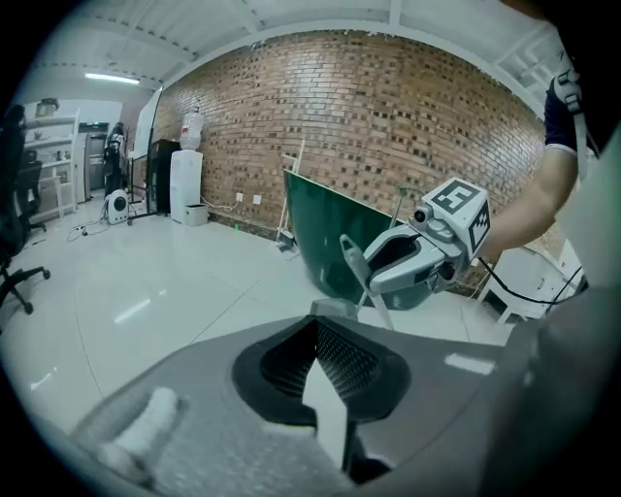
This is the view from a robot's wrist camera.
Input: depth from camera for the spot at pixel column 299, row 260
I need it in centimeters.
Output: Its depth is about 124.0 cm.
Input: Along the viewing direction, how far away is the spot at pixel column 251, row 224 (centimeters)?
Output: The depth is 154.1 cm.
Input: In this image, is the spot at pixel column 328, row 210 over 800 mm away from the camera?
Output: No.
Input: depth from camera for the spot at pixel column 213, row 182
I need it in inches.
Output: It's roughly 60.4 in from the lens.
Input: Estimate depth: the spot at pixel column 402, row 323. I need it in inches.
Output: Approximately 28.7 in.
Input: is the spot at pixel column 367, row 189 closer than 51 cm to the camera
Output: No.
